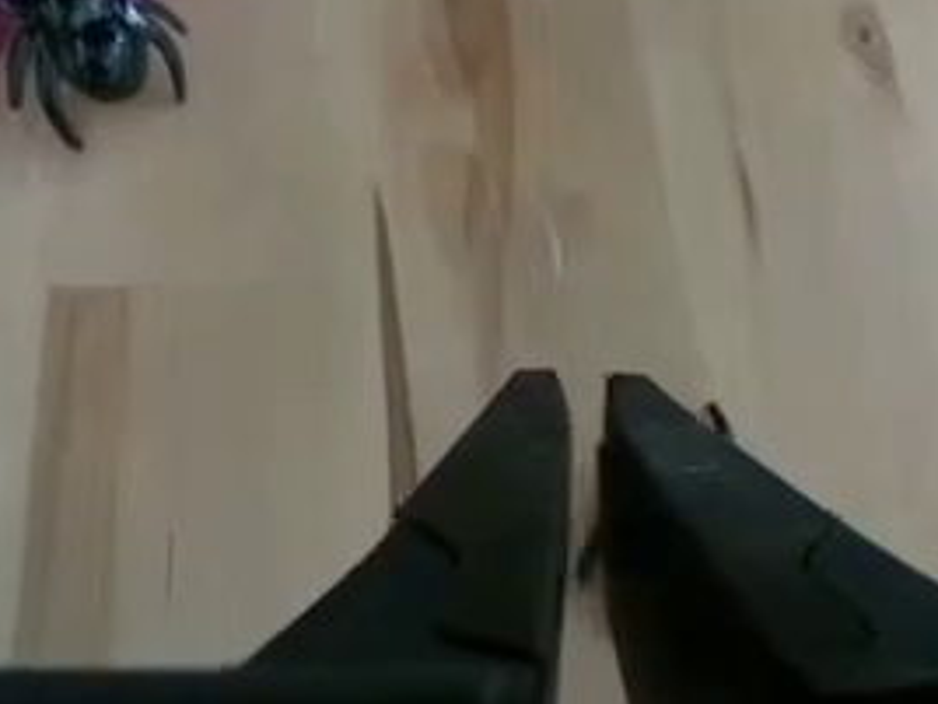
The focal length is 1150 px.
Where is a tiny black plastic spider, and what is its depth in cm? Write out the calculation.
Location: (92, 22)
Edge pixels: (4, 68), (154, 1)
Size in the image = sqrt((154 - 4)^2 + (68 - 1)^2) = 164 px
True size: about 2.2 cm
Depth = focal length * true size / size in the image = 1150 * 2.2 / 164 = 15.4 cm
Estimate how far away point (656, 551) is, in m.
0.084
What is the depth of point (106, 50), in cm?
15.7
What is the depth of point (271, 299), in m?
0.152
